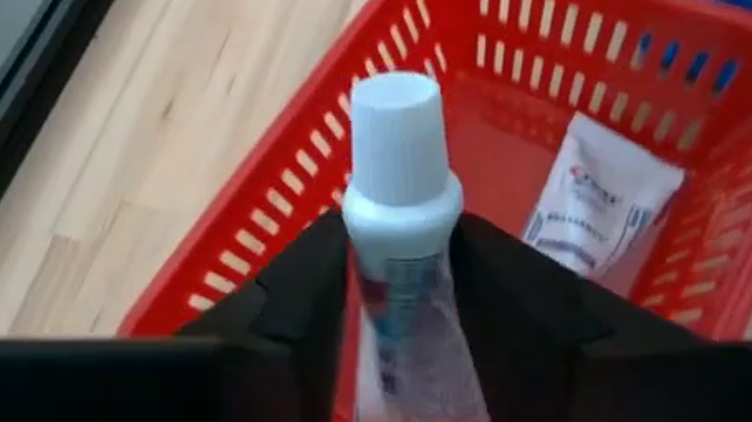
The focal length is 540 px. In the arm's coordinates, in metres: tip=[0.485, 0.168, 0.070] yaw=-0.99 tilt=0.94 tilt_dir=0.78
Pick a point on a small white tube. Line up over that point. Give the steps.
Small white tube: at (396, 240)
Spot straight below the gripper: (401, 238)
Offset right in the image ≈ 0.002 m
Offset up in the image ≈ -0.008 m
Image right, in the arm's axes = (cos(yaw), sin(yaw)) = (cos(-0.99), sin(-0.99)) = (0.549, -0.836)
Image up, in the arm's axes = (-sin(yaw), cos(yaw)) = (0.836, 0.549)
Move = offset right × image right + offset up × image up = 0.002 × (0.549, -0.836) + (-0.008) × (0.836, 0.549) = (-0.006, -0.006) m
Goal = tip + move = (0.485, 0.168) + (-0.006, -0.006) = (0.479, 0.162) m
Length of the move = √((-0.006)² + (-0.006)²) = 0.008 m
Lined up before moving (within 0.02 m)? 0.008 < 0.02, so yes
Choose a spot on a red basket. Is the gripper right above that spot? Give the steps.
Red basket: at (679, 58)
Spot straight below the gripper: (401, 238)
Offset right in the image ≈ 0.072 m
Offset up in the image ≈ 0.051 m
Image right, in the arm's axes = (cos(yaw), sin(yaw)) = (cos(-0.99), sin(-0.99)) = (0.549, -0.836)
Image up, in the arm's axes = (-sin(yaw), cos(yaw)) = (0.836, 0.549)
Move = offset right × image right + offset up × image up = 0.072 × (0.549, -0.836) + 0.051 × (0.836, 0.549) = (0.082, -0.032) m
Goal = tip + move = (0.485, 0.168) + (0.082, -0.032) = (0.567, 0.136) m
Length of the move = √(0.082² + (-0.032)²) = 0.088 m
Lined up (within 0.02 m)? 0.088 ≥ 0.02, so no
